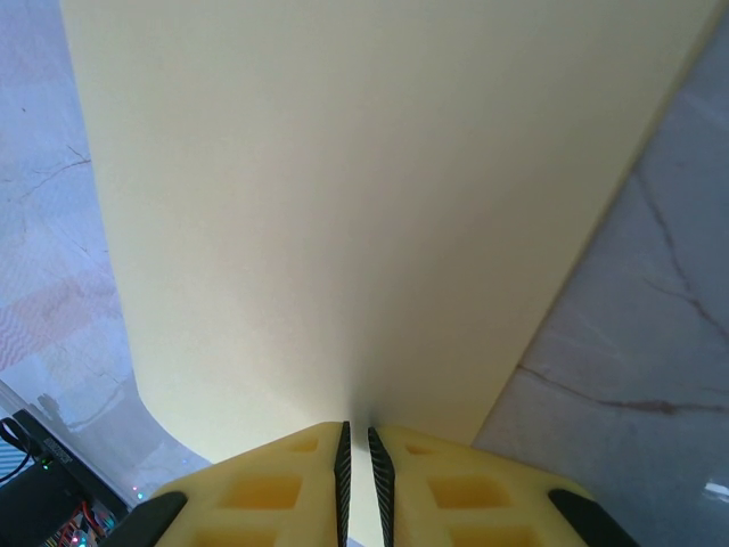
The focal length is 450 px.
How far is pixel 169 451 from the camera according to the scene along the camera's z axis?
0.197 meters

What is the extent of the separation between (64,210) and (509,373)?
13.4 centimetres

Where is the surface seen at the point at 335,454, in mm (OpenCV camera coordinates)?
(-4, 30, 74)

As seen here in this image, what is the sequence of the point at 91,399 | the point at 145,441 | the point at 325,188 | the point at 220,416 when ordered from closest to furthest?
the point at 325,188 → the point at 220,416 → the point at 145,441 → the point at 91,399

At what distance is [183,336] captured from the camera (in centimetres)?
12.6

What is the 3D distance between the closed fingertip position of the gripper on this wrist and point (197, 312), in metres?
0.054

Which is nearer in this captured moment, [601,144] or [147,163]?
[601,144]

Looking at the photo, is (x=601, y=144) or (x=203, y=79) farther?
(x=203, y=79)

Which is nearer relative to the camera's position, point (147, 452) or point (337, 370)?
point (337, 370)

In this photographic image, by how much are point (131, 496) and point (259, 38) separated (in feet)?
1.175

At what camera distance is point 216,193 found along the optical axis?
0.278 ft

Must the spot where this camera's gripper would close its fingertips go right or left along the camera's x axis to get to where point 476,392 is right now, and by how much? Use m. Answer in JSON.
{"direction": "right", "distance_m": 0.017}

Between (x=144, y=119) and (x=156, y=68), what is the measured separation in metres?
0.013

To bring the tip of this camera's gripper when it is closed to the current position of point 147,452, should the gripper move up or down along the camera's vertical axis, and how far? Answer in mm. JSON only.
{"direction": "down", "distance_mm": 55}

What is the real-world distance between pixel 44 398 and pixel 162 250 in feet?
1.043

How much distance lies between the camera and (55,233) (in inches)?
5.83

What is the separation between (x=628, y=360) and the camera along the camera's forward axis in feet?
0.173

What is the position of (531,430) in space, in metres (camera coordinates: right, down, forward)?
(0.026, 0.023, 0.067)

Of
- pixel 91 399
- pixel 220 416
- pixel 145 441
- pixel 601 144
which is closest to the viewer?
pixel 601 144

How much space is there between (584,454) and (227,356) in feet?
0.278

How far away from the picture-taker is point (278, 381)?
10.6cm

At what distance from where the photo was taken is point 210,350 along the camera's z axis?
0.395ft

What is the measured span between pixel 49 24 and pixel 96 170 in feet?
0.103

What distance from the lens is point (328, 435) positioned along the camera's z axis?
0.081 m

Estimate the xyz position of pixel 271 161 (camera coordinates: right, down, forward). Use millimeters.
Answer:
(-14, -18, 72)

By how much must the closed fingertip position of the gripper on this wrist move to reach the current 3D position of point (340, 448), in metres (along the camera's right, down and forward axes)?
(-0.005, -0.005, -0.015)

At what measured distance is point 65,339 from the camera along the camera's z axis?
21.0 cm
